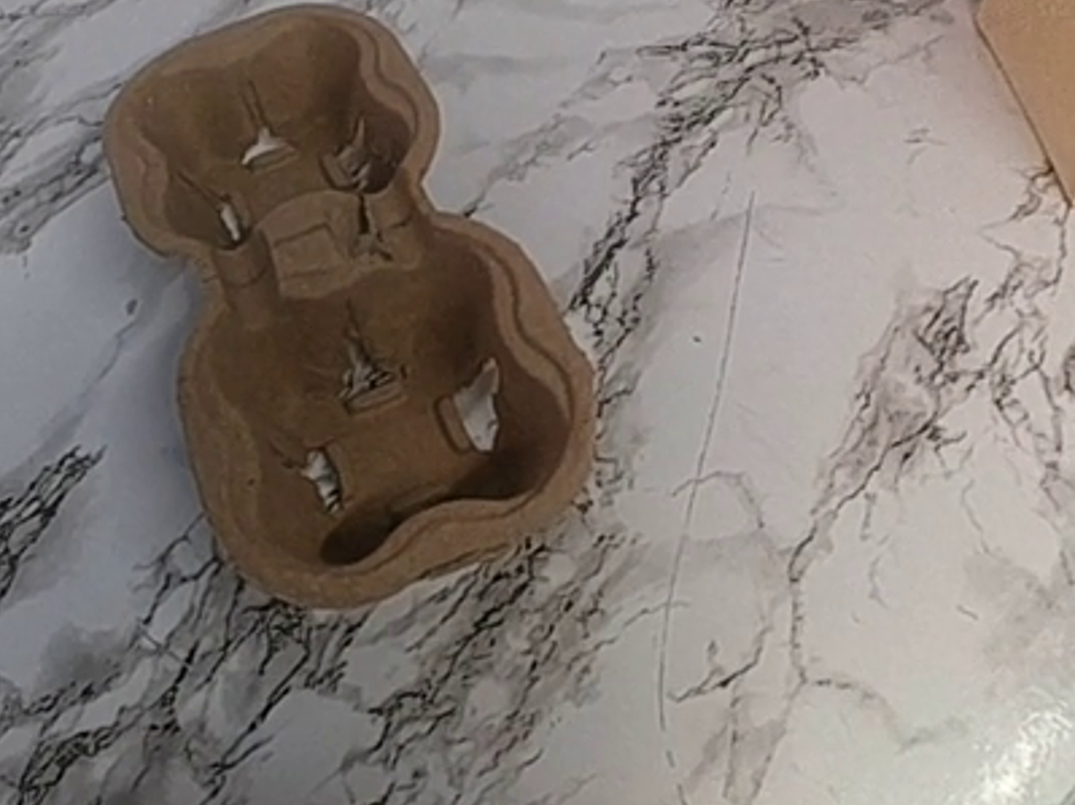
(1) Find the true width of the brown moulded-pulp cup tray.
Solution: 3.7 inches
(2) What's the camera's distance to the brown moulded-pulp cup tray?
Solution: 11.2 inches
